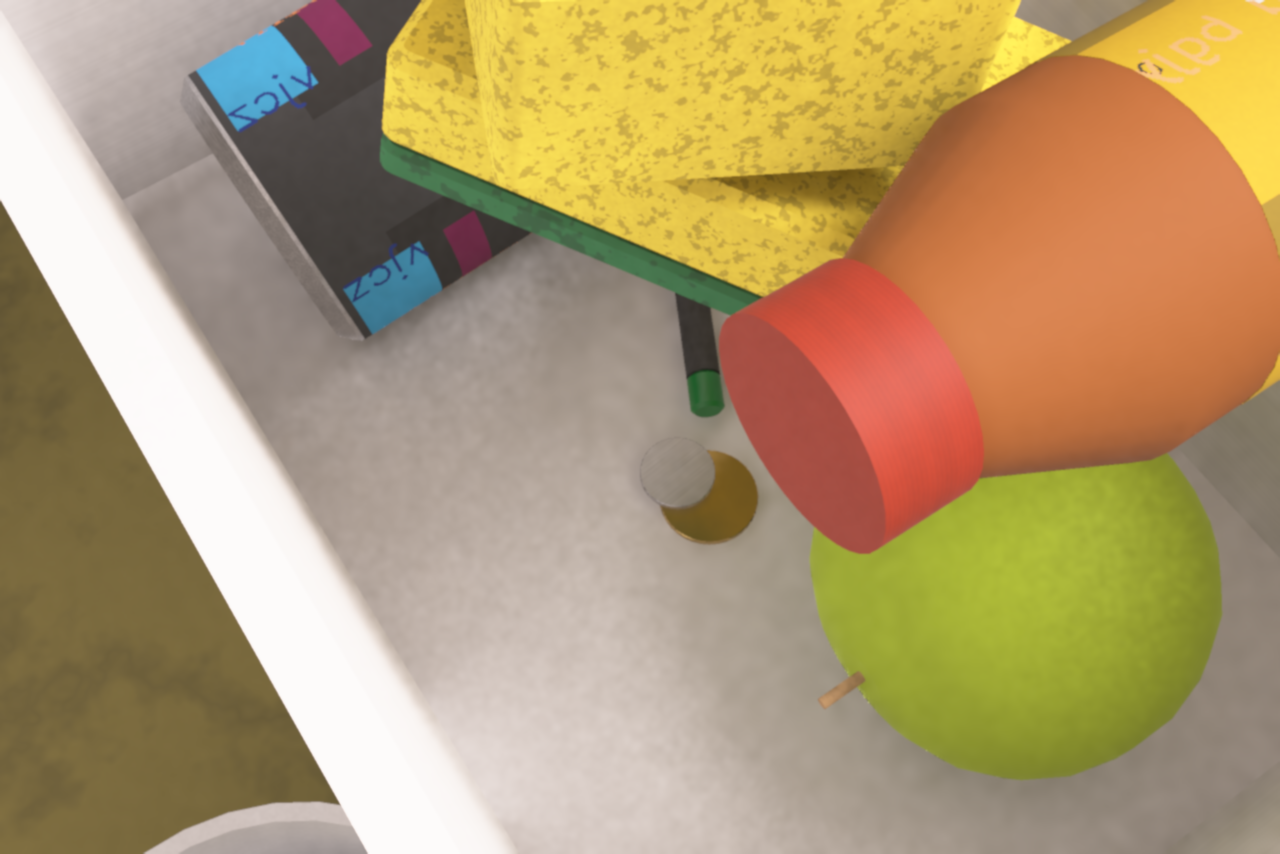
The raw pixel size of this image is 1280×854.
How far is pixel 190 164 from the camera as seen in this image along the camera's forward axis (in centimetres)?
37.2

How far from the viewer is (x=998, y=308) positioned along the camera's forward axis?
0.13m

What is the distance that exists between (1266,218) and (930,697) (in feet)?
0.45

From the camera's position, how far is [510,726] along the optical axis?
0.31 m

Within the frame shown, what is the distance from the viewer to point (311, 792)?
0.30 meters

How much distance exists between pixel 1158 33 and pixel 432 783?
0.11 meters

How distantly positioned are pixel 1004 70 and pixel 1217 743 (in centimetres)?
18.0

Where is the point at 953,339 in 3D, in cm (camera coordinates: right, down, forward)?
(3.2, -0.9, 13.4)

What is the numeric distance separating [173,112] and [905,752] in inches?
9.82

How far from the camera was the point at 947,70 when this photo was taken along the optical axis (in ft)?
0.53

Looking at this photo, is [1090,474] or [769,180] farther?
[1090,474]

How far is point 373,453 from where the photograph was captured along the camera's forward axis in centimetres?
33.5

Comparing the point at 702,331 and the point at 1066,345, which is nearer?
the point at 1066,345

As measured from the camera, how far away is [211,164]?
37.2 cm

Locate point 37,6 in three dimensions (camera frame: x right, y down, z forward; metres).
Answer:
(-0.139, -0.097, 0.304)

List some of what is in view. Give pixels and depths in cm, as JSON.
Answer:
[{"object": "bottle", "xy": [1036, 280], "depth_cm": 13.3}]

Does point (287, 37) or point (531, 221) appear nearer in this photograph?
point (531, 221)

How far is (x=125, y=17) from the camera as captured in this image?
0.32 metres
